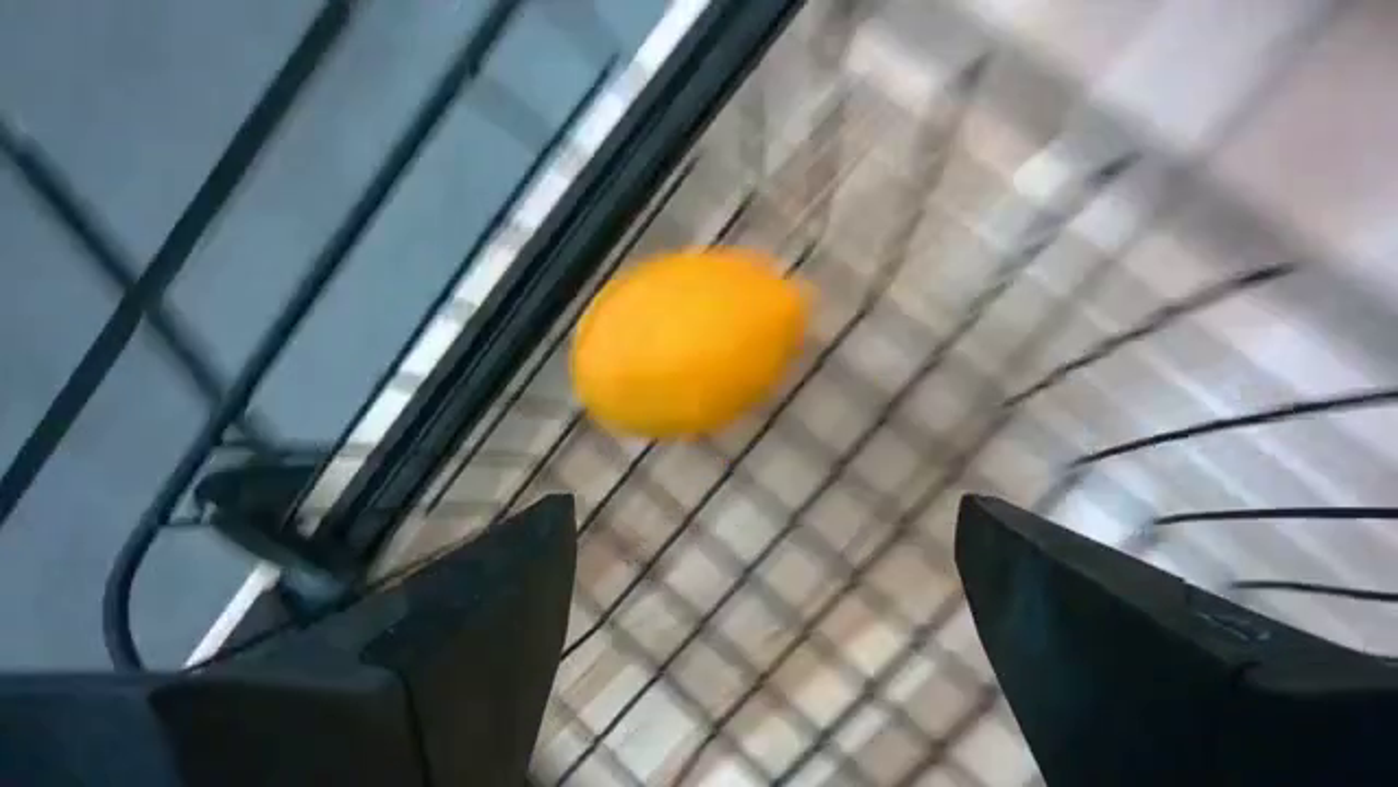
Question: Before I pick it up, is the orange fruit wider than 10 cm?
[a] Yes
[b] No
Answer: b

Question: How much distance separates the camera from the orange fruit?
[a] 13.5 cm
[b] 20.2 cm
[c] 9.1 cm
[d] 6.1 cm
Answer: b

